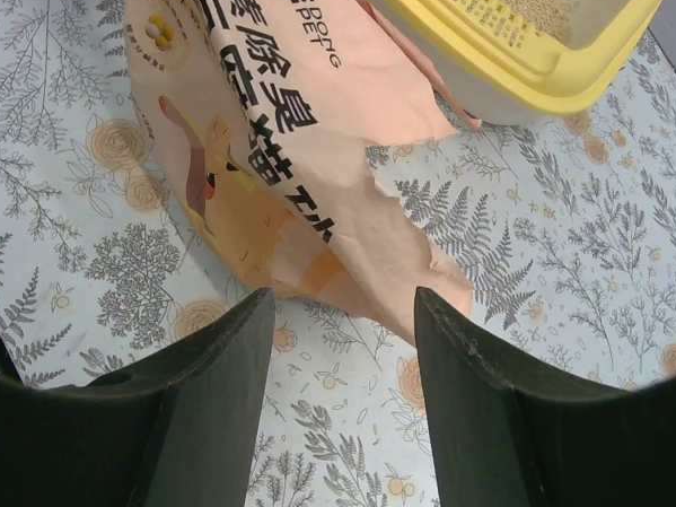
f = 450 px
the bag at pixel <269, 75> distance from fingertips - 9.9 centimetres
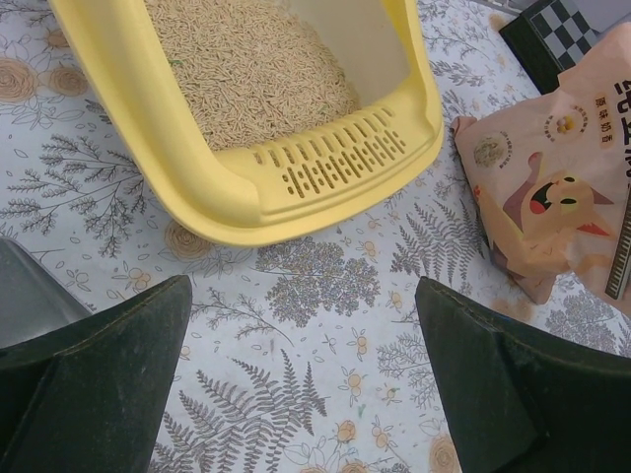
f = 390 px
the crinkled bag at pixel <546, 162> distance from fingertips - 35.3 centimetres
